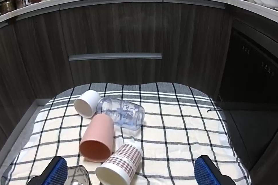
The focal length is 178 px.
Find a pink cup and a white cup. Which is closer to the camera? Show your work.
Pink cup: at (98, 138), depth ~ 37.2 cm
White cup: at (87, 104), depth ~ 49.4 cm
Compare the depths: 37.2 < 49.4
Answer: pink cup
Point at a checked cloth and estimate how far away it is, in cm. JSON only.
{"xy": [186, 148], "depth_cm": 42.5}
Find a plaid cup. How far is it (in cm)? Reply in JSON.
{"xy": [123, 164], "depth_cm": 32.5}
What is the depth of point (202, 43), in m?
0.959
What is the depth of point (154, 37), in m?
0.976
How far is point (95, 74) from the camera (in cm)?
116.5
